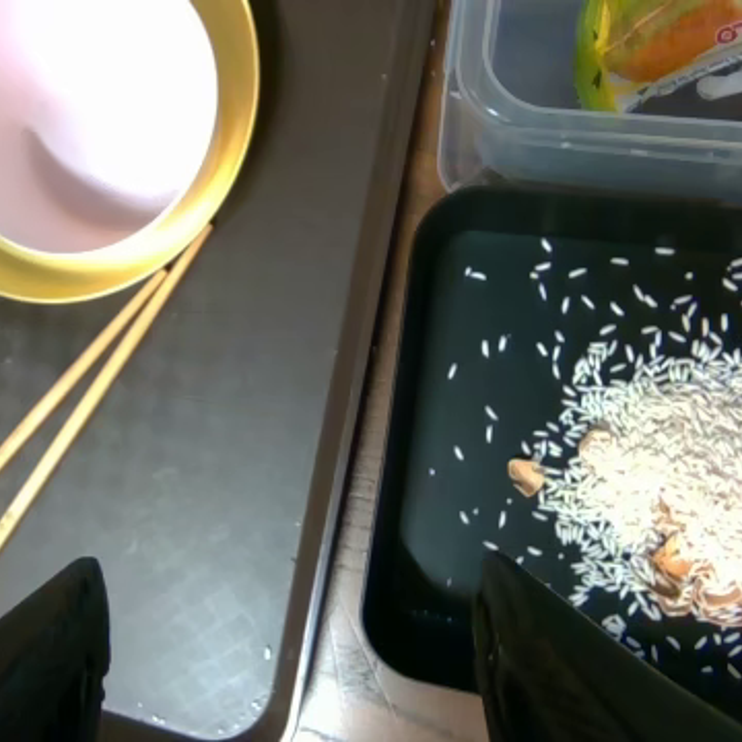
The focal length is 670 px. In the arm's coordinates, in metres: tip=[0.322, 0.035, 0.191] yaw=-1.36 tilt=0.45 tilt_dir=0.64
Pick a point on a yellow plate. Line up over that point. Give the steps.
Yellow plate: at (21, 275)
Spot straight below the gripper: (370, 441)
Error right in the picture ≈ -0.158 m
Error up in the picture ≈ 0.073 m
Picture right, in the arm's axes = (cos(yaw), sin(yaw)) = (cos(-1.36), sin(-1.36)) = (0.209, -0.978)
Picture up, in the arm's axes = (-sin(yaw), cos(yaw)) = (0.978, 0.209)
Move = error right × picture right + error up × picture up = -0.158 × (0.209, -0.978) + 0.073 × (0.978, 0.209) = (0.038, 0.170) m
New position = tip + move = (0.322, 0.035) + (0.038, 0.170) = (0.360, 0.205) m
Distance to move = √(0.038² + 0.170²) = 0.174 m
Already lined up (within 0.02 m)? 0.174 ≥ 0.02, so no
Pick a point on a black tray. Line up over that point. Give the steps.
Black tray: at (190, 495)
Spot straight below the gripper: (370, 441)
Error right in the picture ≈ -0.083 m
Error up in the picture ≈ -0.028 m
Picture right, in the arm's axes = (cos(yaw), sin(yaw)) = (cos(-1.36), sin(-1.36)) = (0.209, -0.978)
Picture up, in the arm's axes = (-sin(yaw), cos(yaw)) = (0.978, 0.209)
Move = error right × picture right + error up × picture up = -0.083 × (0.209, -0.978) + (-0.028) × (0.978, 0.209) = (-0.045, 0.075) m
New position = tip + move = (0.322, 0.035) + (-0.045, 0.075) = (0.277, 0.110) m
Distance to move = √((-0.045)² + 0.075²) = 0.087 m
Already lined up (within 0.02 m)? 0.087 ≥ 0.02, so no
